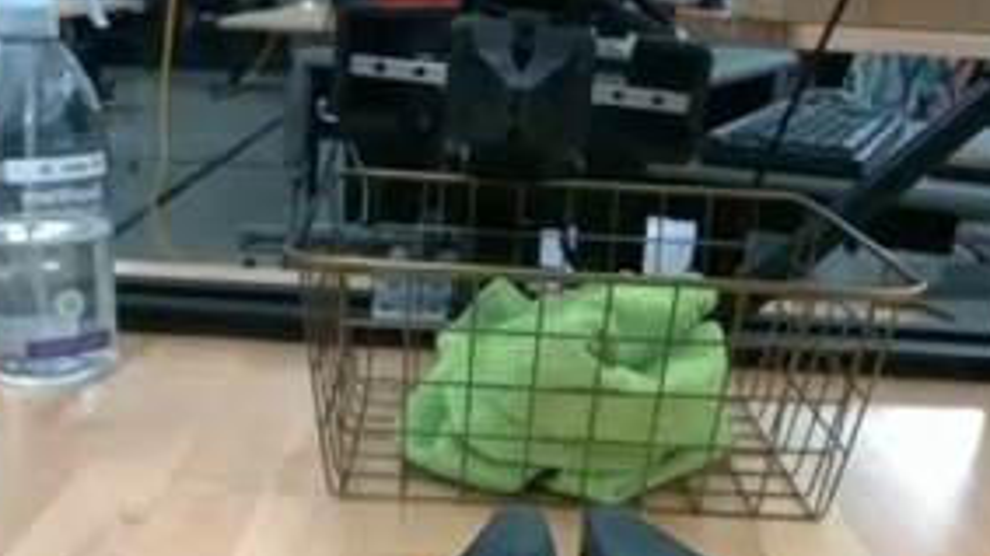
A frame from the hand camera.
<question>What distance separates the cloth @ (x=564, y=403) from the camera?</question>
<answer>53.2 cm</answer>
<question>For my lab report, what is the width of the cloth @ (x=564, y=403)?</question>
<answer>9.9 cm</answer>
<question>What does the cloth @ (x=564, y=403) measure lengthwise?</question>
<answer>15.4 cm</answer>
